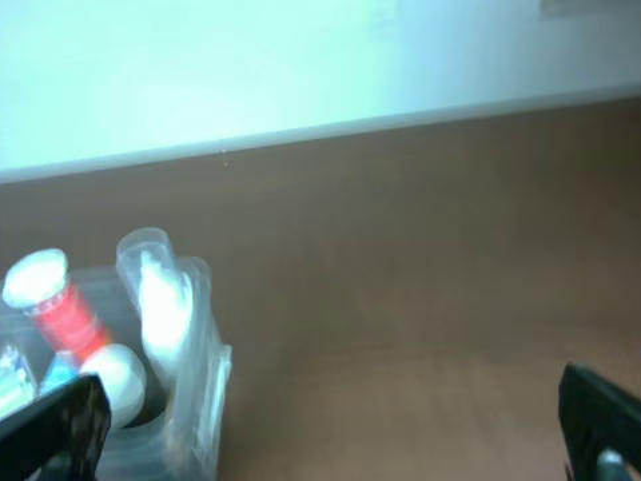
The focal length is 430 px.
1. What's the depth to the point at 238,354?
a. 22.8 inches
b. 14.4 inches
b
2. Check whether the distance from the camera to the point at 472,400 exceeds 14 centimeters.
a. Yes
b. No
a
